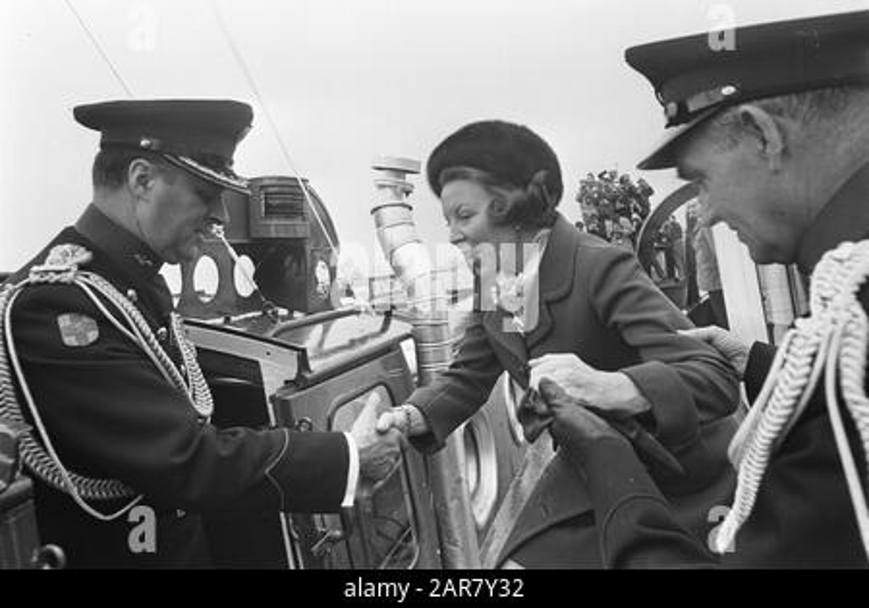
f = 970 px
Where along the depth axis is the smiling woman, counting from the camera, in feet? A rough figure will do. Depth: 6 feet.
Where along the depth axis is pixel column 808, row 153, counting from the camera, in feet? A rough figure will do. Depth: 4 feet.
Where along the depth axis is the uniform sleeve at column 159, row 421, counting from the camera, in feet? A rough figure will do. Depth: 5 feet.
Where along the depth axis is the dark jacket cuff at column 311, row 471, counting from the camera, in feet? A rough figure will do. Depth: 5 feet.
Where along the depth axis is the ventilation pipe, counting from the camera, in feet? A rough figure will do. Depth: 7 feet.
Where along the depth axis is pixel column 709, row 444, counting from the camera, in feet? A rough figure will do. Depth: 5 feet.
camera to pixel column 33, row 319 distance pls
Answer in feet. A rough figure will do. 5 feet from the camera.
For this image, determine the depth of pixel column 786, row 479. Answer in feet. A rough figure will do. The depth is 4 feet.
